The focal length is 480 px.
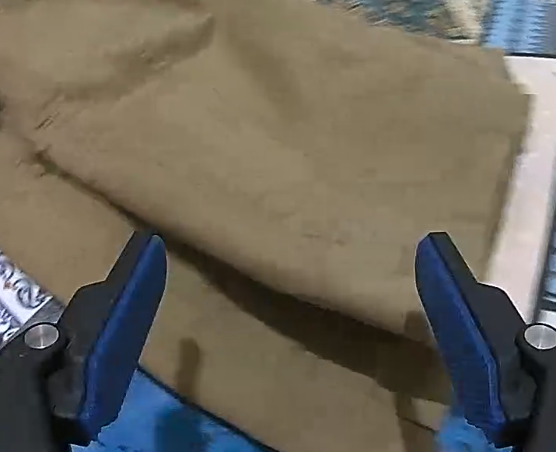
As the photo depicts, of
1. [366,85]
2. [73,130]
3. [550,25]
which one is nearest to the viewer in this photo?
[73,130]

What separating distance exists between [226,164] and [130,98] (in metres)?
0.062

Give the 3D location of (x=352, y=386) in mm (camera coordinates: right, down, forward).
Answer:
(26, 58, 164)

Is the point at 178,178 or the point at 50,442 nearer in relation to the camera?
the point at 50,442

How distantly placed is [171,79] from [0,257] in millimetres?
119

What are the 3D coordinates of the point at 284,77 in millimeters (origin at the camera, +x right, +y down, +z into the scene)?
(3, -73, 230)

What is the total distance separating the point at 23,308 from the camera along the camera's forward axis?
0.155 m

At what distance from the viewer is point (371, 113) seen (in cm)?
22.3

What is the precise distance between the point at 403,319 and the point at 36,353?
108 mm

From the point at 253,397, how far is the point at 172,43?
0.178 m

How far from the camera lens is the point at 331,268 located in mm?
158

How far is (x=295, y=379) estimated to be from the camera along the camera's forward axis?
16.4 centimetres

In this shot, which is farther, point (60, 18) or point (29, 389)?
point (60, 18)

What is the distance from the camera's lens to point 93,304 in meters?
0.089

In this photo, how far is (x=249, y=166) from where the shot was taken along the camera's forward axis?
193 mm

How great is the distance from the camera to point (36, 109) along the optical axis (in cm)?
19.7

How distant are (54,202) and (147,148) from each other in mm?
45

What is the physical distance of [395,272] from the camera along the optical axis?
0.160m

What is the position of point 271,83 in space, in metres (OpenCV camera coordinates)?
(-0.003, -0.070, 0.231)

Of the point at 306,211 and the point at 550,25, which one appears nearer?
the point at 306,211

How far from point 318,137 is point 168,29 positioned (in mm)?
102

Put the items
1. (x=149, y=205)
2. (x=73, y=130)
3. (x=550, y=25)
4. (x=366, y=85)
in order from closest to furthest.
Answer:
1. (x=149, y=205)
2. (x=73, y=130)
3. (x=366, y=85)
4. (x=550, y=25)

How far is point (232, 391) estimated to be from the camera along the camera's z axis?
15.7 centimetres
